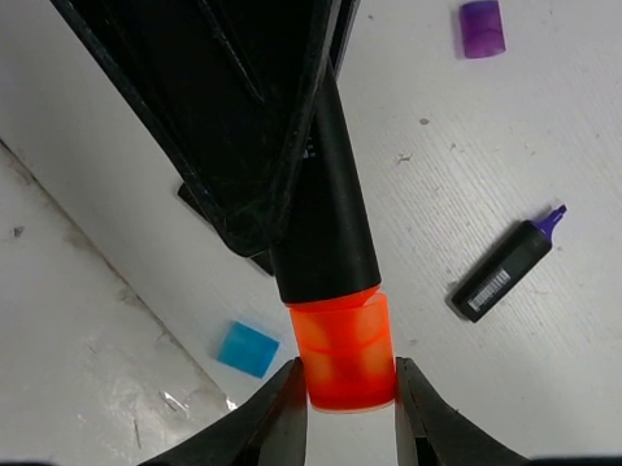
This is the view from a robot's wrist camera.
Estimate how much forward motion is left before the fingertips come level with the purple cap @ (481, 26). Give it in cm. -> 25.2 centimeters
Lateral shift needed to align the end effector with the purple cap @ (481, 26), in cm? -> right: 7.5 centimeters
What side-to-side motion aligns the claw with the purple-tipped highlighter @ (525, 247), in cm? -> right: 10.8 centimeters
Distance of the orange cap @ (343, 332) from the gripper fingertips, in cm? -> 1.9 centimeters
